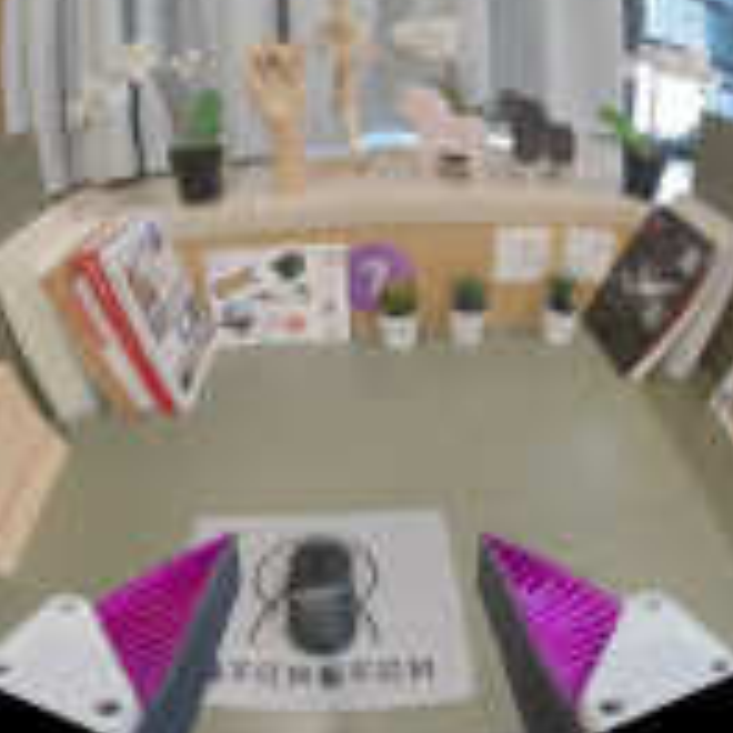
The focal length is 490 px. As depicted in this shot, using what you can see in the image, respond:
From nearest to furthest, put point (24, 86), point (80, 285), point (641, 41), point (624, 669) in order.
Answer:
point (624, 669), point (80, 285), point (24, 86), point (641, 41)

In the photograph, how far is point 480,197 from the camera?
0.656 m

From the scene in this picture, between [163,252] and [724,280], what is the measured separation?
790 millimetres

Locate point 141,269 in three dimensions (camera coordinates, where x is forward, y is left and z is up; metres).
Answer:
(0.550, 0.278, 0.120)

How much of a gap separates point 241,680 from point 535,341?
0.613m

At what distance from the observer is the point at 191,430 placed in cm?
58.5

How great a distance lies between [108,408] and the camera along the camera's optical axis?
2.035 ft

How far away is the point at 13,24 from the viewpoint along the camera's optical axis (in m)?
0.583

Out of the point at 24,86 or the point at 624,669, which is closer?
the point at 624,669

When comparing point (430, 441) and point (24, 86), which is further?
point (24, 86)

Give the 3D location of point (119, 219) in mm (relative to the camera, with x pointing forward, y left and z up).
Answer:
(566, 327, 195)

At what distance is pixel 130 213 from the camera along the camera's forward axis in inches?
23.06

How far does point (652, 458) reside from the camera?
516mm

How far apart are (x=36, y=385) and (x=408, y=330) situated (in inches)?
21.32

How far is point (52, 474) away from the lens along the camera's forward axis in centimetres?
50.9

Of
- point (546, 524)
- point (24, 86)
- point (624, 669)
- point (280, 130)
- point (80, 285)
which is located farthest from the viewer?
point (24, 86)

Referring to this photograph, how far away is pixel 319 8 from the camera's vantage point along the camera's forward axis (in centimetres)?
74.8

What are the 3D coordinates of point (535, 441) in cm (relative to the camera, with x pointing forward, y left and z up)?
(55.3, -20.2, -9.0)

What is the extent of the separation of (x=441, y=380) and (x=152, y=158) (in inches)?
28.18

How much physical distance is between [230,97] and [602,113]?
0.683 metres

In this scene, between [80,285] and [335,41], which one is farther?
[335,41]

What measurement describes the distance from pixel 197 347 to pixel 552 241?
549 mm

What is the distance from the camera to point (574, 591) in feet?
0.362
